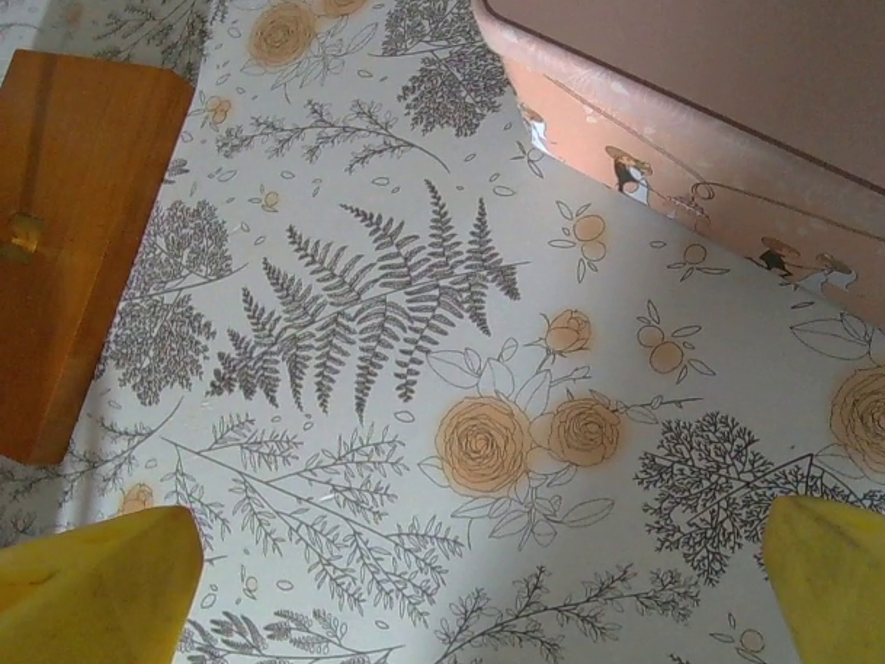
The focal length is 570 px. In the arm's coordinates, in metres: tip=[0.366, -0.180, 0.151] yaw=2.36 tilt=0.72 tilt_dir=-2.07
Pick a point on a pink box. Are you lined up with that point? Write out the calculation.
Pink box: pixel (727, 105)
Where the gripper would land if lowered straight down: (561, 487)
Gap right in the image ≈ 0.056 m
Gap up in the image ≈ 0.099 m
Image right, in the arm's axes = (cos(yaw), sin(yaw)) = (cos(2.36), sin(2.36)) = (-0.710, 0.704)
Image up, in the arm's axes = (-sin(yaw), cos(yaw)) = (-0.704, -0.710)
Move = gap right · image right + gap up · image up = 0.056 · (-0.710, 0.704) + 0.099 · (-0.704, -0.710) = (-0.109, -0.031) m
New position = tip + move = (0.366, -0.180) + (-0.109, -0.031) = (0.257, -0.211) m
Length of the move = √((-0.109)² + (-0.031)²) = 0.113 m
Lined up (within 0.02 m)? 0.113 ≥ 0.02, so no
